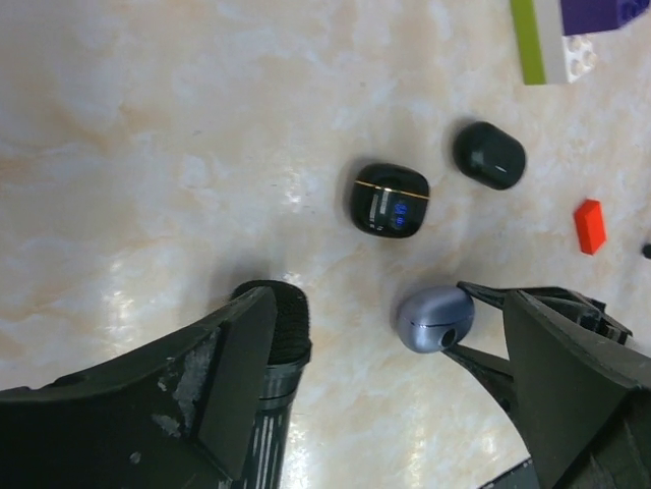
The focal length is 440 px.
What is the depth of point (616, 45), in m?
0.396
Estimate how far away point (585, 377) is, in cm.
8.5
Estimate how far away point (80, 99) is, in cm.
18.3
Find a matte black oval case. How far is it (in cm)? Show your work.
Pixel: (392, 188)
Opposite edges: (381, 235), (396, 165)
Span in pixels = sqrt((396 - 381)**2 + (235 - 165)**2) = 72 px
Real span ~ 4.3 cm
Depth = focal length * real span / span in pixels = 440 * 4.3 / 72 = 26.3 cm
